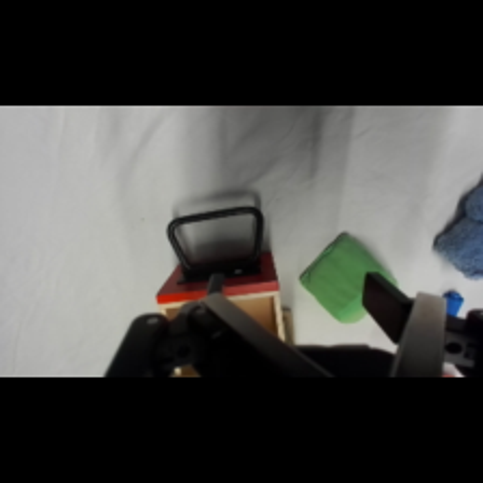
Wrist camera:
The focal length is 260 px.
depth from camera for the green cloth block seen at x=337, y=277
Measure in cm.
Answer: 31.0 cm or so.
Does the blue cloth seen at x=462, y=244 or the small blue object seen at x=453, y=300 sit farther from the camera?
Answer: That's the small blue object.
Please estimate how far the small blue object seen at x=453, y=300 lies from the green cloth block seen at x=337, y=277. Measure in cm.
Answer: 16.6 cm
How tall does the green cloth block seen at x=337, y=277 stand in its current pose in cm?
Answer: I'd say 4.7 cm.
